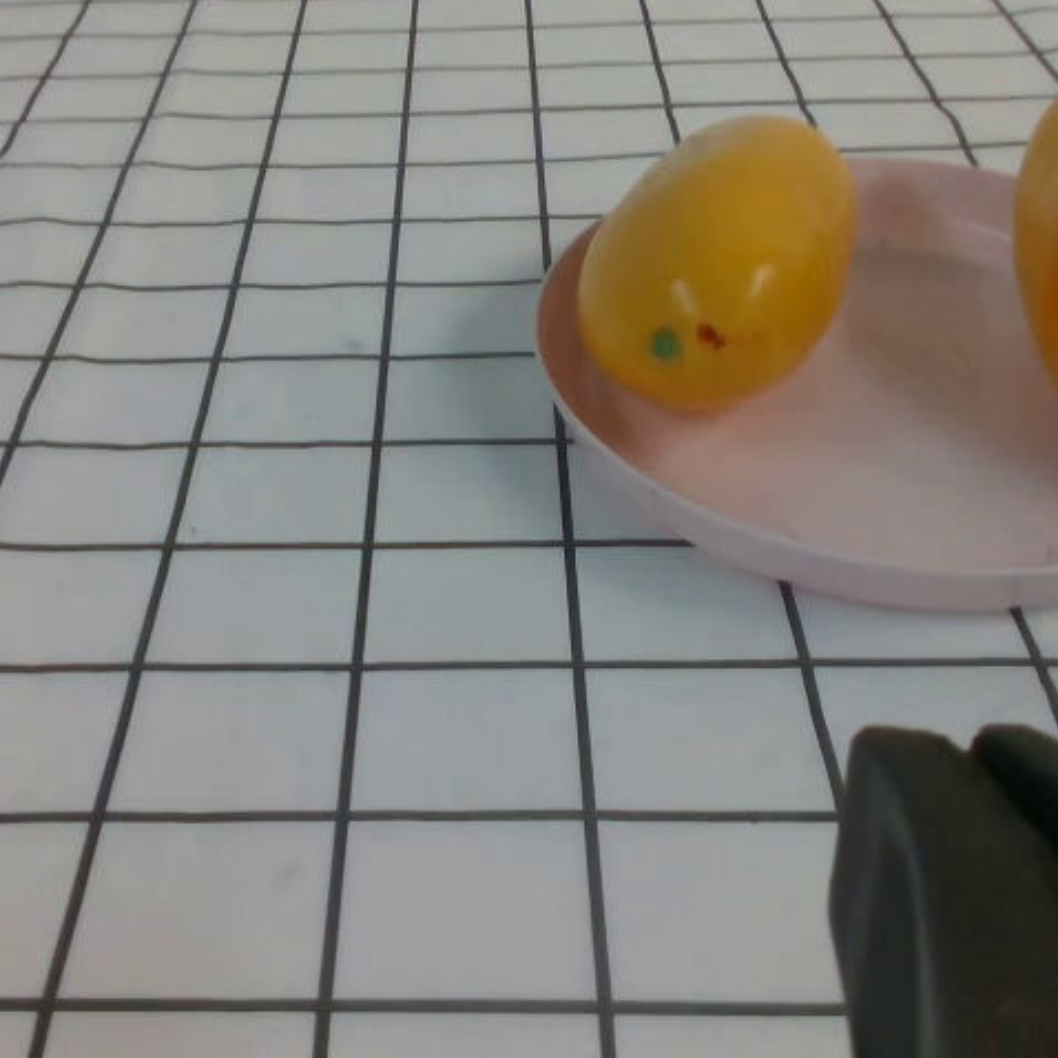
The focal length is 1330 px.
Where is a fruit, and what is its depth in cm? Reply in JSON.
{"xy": [716, 266], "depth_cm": 29.9}
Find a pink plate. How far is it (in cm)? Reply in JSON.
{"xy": [917, 472], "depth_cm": 32.7}
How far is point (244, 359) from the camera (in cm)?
38.2
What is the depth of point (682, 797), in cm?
26.1
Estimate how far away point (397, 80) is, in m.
0.51
